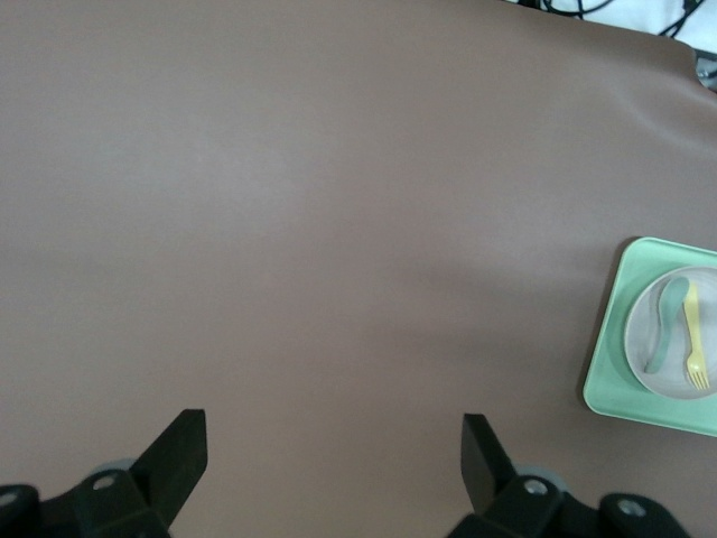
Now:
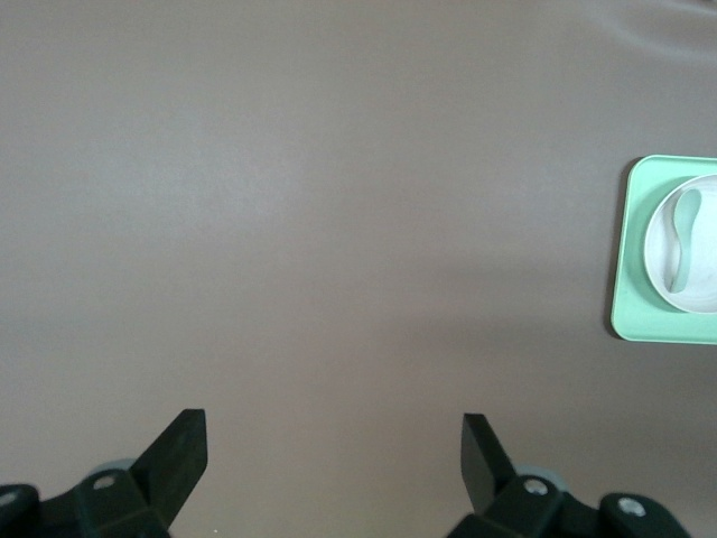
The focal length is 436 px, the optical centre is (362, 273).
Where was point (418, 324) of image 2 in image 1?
[393, 363]
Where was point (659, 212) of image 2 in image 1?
[647, 293]
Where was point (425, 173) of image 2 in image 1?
[426, 215]
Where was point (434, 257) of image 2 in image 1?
[420, 299]
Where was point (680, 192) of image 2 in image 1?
[670, 277]
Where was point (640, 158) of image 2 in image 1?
[637, 237]
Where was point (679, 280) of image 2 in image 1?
[654, 362]
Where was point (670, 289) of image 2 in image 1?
[644, 369]
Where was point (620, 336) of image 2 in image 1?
[588, 407]
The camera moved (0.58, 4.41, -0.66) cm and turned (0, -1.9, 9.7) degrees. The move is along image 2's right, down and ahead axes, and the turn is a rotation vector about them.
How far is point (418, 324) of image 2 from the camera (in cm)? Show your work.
Match in image 1: (393, 363)
Lens distortion: small
Without the rotation = (393, 363) rotated by (0, 1.9, -9.7) degrees = (422, 356)
Disparity in y = 356 - 324 = 32 px
Pixels from centre = 356 - 273 = 83 px
Depth = (focal length * move down - pixels from centre * move ahead) / disparity = (436 * 4.41 - 83 * (-0.66)) / 32 = (1922.76 - (-54.78)) / 32 = 1977.54 / 32 = 61.8 cm
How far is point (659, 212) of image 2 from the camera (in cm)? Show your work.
Match in image 1: (647, 293)
Lens distortion: small
Without the rotation = (647, 293) rotated by (0, 1.9, -9.7) degrees = (667, 243)
Disparity in y = 243 - 212 = 31 px
Pixels from centre = 243 - 273 = -30 px
Depth = (focal length * move down - pixels from centre * move ahead) / disparity = (436 * 4.41 - (-30) * (-0.66)) / 31 = (1922.76 - 19.8) / 31 = 1902.96 / 31 = 61.4 cm
